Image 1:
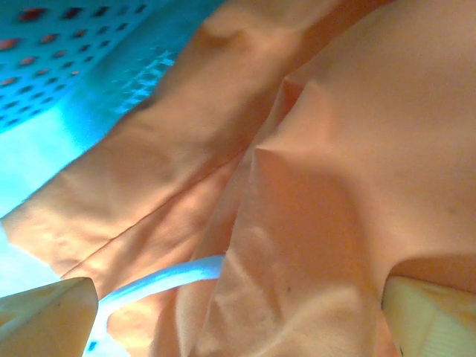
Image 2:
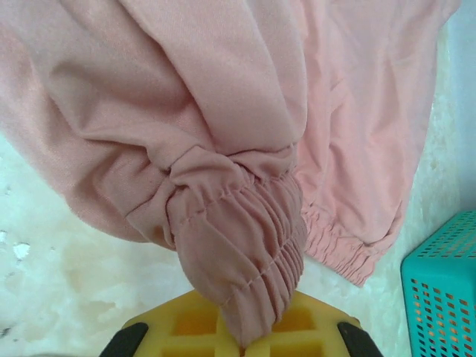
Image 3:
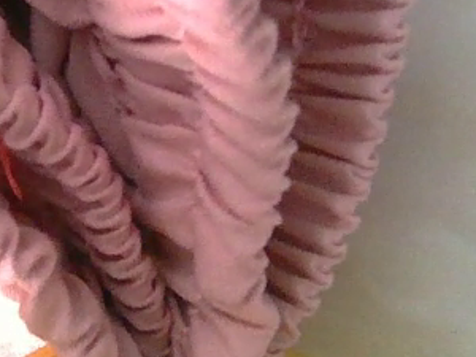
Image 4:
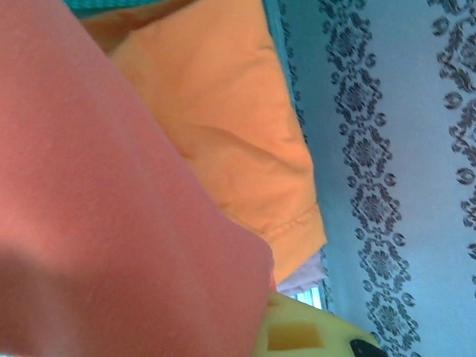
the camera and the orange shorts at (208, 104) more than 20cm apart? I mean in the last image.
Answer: Yep.
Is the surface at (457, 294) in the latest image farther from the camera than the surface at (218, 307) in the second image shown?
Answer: Yep.
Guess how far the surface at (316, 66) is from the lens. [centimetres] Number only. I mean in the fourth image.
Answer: 41.8
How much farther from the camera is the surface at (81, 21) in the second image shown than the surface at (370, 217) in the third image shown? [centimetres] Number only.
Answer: 4.6
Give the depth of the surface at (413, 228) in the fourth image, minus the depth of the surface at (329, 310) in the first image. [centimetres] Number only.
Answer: 24.6
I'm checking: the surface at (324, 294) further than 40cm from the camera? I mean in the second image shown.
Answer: Nope.
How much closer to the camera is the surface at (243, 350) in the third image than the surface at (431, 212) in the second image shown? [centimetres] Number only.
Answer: 34.5
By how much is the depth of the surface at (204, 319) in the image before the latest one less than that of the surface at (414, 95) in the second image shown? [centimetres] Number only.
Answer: 26.3
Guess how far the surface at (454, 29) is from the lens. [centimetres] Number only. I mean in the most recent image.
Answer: 26.1
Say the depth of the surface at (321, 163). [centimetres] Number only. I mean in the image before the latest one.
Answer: 6.6
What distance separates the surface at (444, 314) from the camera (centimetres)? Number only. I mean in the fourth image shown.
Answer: 30.9
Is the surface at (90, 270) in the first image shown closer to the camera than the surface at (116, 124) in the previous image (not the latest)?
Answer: Nope.
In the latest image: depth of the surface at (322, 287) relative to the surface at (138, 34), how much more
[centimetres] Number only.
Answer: 19.2
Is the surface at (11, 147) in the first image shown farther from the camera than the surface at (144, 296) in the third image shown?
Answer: Yep.
